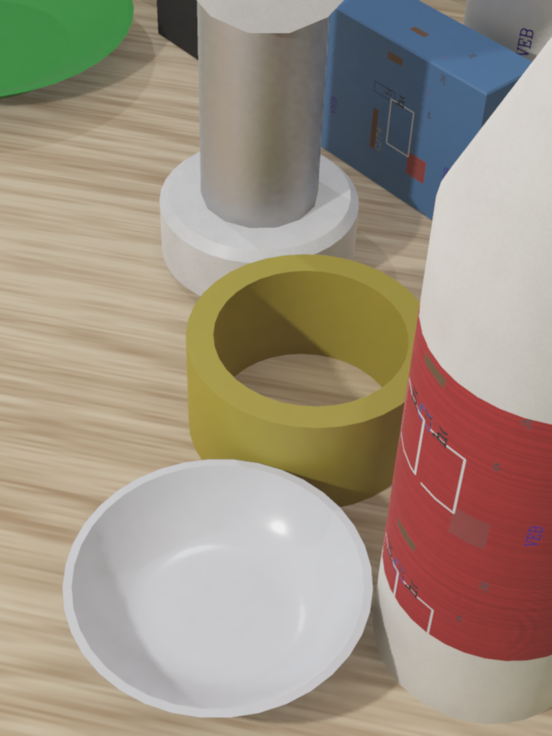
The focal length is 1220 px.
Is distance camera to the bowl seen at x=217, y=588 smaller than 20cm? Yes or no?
no
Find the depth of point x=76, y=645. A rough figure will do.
43cm
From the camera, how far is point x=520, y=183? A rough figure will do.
28cm
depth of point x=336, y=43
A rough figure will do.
60cm
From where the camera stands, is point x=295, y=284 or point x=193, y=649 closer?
point x=193, y=649
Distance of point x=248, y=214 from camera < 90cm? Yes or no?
yes
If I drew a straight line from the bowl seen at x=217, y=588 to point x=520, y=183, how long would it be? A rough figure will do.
22cm
